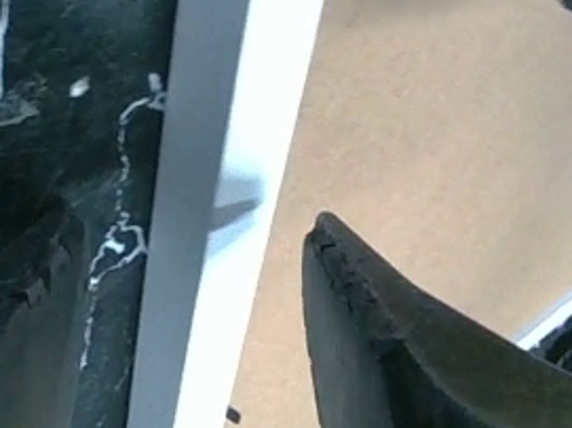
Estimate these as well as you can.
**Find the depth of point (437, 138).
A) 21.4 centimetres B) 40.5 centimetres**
A)

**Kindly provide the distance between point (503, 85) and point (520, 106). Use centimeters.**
1.8 centimetres

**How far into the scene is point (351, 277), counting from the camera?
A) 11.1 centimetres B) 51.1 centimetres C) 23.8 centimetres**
A)

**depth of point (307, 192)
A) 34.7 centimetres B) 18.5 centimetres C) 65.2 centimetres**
B)

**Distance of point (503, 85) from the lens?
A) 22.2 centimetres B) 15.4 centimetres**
A)

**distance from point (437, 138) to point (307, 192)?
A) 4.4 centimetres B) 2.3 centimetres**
A)

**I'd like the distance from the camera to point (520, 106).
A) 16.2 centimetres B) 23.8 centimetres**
B)

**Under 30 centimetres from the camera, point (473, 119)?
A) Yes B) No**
A)

